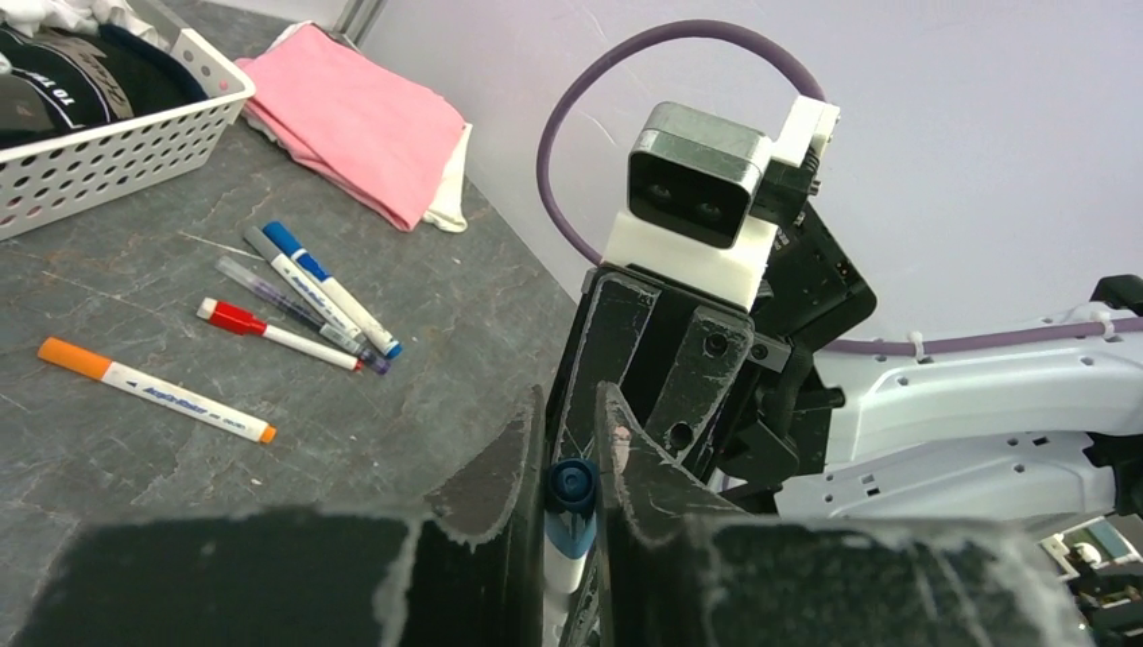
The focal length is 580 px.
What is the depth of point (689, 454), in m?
0.20
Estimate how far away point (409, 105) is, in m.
0.66
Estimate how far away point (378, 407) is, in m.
0.43
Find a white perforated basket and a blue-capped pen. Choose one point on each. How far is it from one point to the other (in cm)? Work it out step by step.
White perforated basket: pixel (65, 174), depth: about 32.3 cm
Blue-capped pen: pixel (275, 229), depth: about 45.5 cm
Offset across the image: about 5.0 cm
Depth offset = 45.5 - 32.3 = 13.2 cm
Total distance = sqrt(offset across the image^2 + depth offset^2) = sqrt(5.0^2 + 13.2^2) = 14.1 cm
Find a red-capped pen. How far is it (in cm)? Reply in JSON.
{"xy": [220, 313], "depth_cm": 37.9}
